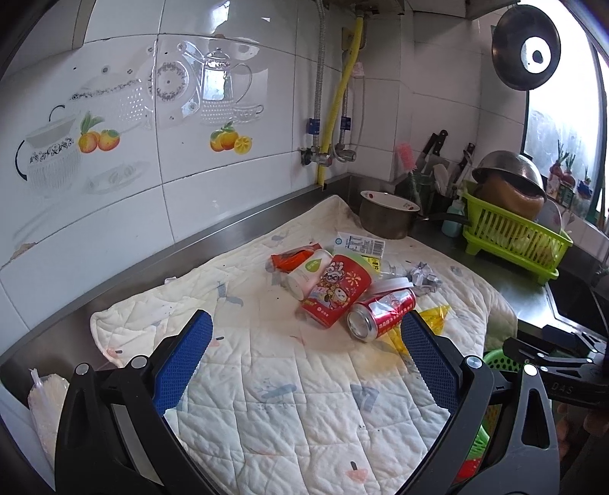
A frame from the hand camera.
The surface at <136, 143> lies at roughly 24.3 cm from the camera.
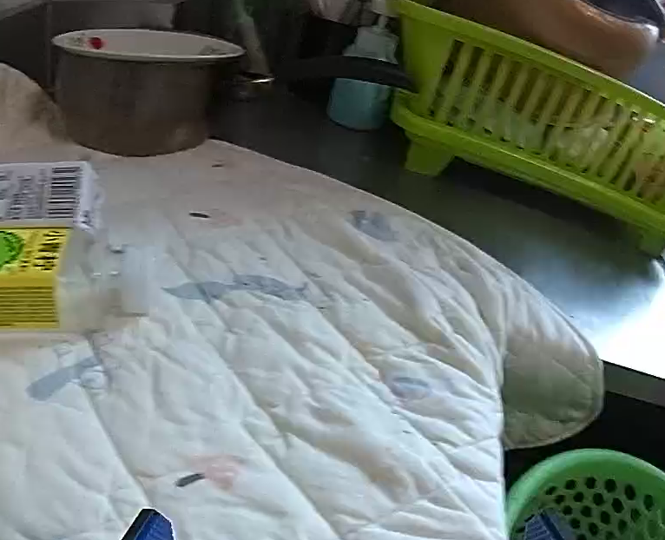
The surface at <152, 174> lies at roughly 43.4 cm from the camera.
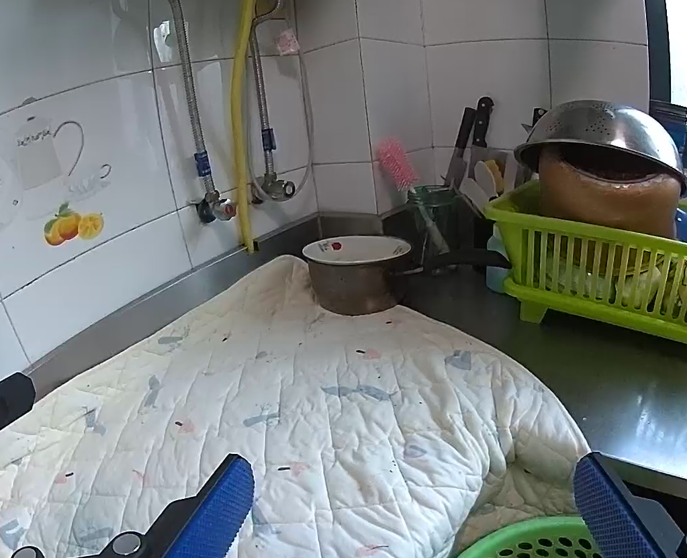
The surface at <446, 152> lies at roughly 89.3 cm from the camera.
